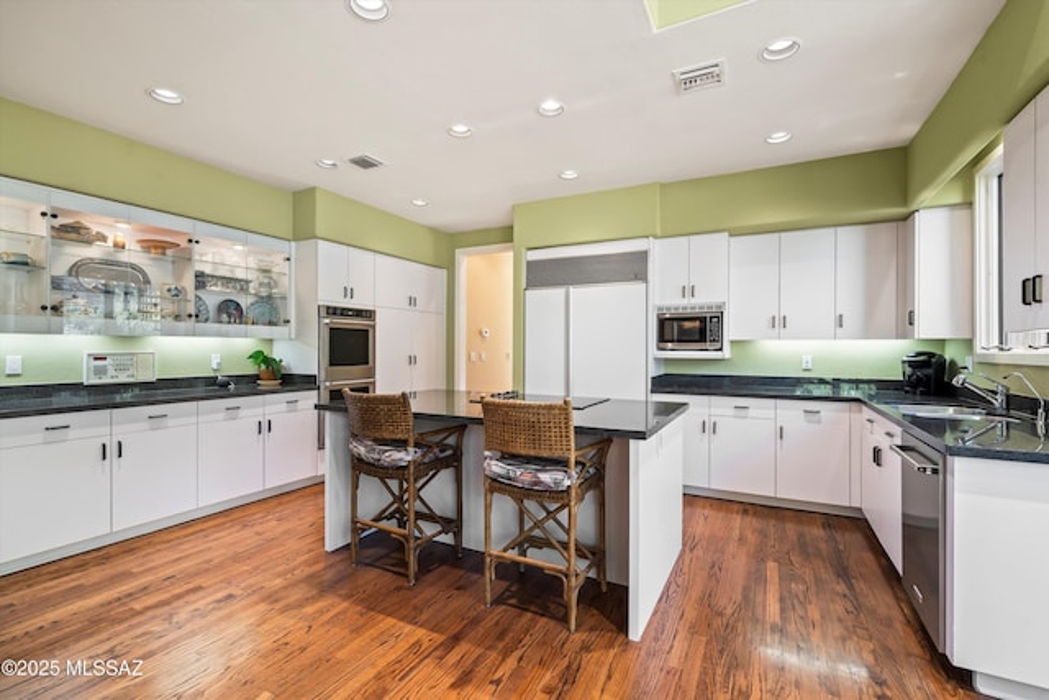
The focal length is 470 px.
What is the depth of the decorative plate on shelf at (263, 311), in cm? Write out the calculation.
Opposite edges: (246, 312), (279, 312)
Actual size ~ 29.9 cm
Size in the image = 279 - 246 = 33 px
Distance = focal length * actual size / size in the image = 470 * 29.9 / 33 = 425.8 cm
